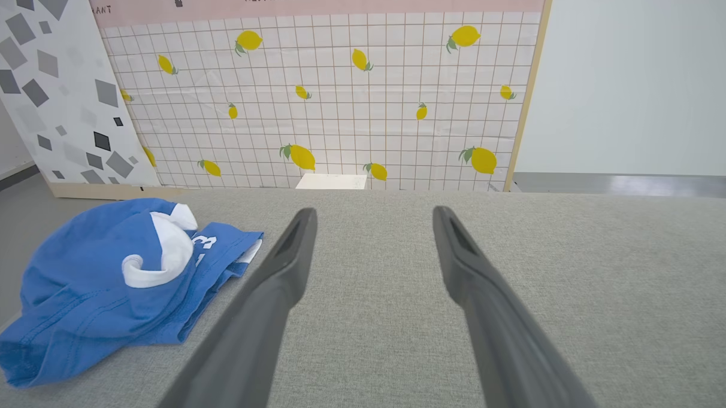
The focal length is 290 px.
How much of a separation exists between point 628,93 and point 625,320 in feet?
3.420

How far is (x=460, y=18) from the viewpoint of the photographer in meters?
0.724

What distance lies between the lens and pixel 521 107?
0.822 metres

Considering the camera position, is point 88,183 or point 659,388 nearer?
point 659,388

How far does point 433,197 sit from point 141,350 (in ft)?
1.252

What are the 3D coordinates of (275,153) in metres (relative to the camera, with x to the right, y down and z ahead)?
(-0.295, -0.172, 0.979)

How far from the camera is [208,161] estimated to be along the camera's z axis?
1024 millimetres

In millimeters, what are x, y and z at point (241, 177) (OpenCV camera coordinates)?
(-438, -98, 1047)

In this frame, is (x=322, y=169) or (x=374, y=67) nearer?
(x=374, y=67)

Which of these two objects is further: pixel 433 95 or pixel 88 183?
pixel 88 183

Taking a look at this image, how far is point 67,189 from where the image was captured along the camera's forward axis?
1.201m

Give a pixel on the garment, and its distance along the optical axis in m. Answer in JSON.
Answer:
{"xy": [100, 285], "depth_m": 0.233}

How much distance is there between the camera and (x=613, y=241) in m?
0.330

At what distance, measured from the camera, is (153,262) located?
25.8cm

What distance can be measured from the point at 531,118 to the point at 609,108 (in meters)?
0.255

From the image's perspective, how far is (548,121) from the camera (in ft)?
3.243

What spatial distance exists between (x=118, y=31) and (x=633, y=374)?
1271 mm

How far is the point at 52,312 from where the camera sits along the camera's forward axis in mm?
216
